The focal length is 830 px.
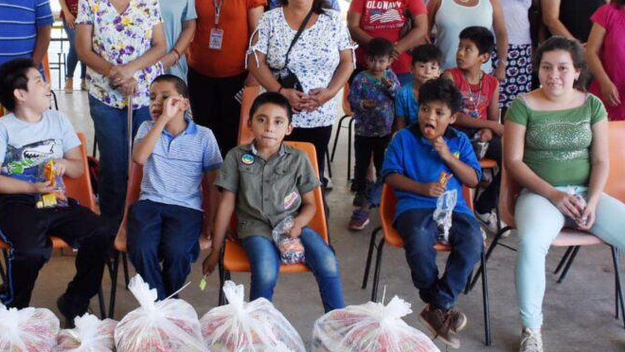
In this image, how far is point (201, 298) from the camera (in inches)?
147

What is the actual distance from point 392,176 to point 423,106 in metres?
0.32

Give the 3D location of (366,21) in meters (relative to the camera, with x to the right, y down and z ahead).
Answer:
(0.31, -0.91, 4.89)

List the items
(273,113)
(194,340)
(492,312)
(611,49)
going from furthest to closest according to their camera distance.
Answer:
(611,49)
(492,312)
(273,113)
(194,340)

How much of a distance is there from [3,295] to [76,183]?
0.56 m

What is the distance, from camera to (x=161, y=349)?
1714mm

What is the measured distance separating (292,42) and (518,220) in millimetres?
1329

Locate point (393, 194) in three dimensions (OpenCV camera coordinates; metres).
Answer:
(0.34, 0.08, 3.59)

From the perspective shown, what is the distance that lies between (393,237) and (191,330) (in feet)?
5.68

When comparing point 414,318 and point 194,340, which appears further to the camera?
point 414,318

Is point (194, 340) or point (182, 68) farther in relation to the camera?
point (182, 68)

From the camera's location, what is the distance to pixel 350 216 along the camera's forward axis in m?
4.86

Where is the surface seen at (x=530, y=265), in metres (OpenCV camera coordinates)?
(0.85, 0.35, 3.37)

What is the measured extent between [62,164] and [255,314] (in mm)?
1675

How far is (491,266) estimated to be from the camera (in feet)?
14.1

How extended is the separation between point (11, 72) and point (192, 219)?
93 centimetres

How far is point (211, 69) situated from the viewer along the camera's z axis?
14.1ft

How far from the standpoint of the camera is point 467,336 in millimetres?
3506

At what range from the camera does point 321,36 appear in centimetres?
399

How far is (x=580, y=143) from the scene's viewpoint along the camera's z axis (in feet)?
11.8

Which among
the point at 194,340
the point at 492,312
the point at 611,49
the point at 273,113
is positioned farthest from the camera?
the point at 611,49

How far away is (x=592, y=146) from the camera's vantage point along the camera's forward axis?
3.64 meters
